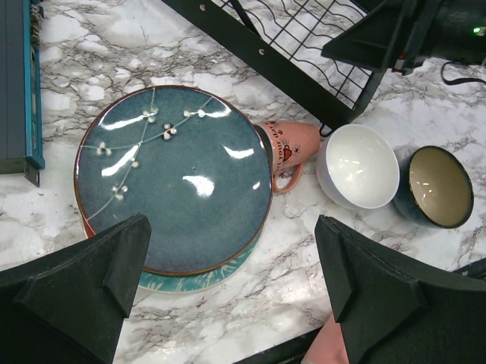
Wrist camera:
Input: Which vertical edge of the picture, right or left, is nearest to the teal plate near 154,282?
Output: Left.
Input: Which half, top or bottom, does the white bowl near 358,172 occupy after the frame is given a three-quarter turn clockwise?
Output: Top.
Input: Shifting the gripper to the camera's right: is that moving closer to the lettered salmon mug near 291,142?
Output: Yes.
